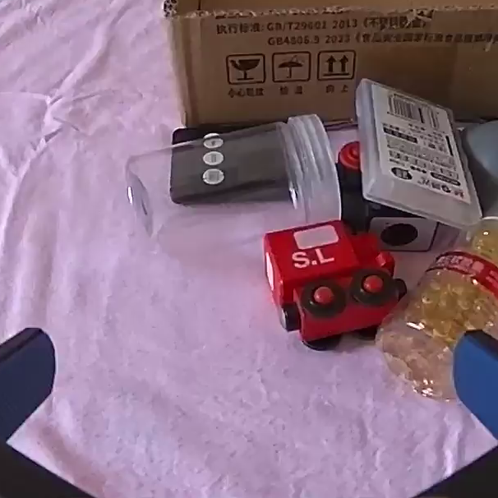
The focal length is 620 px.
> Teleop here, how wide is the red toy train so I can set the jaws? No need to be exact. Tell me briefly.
roughly 5cm
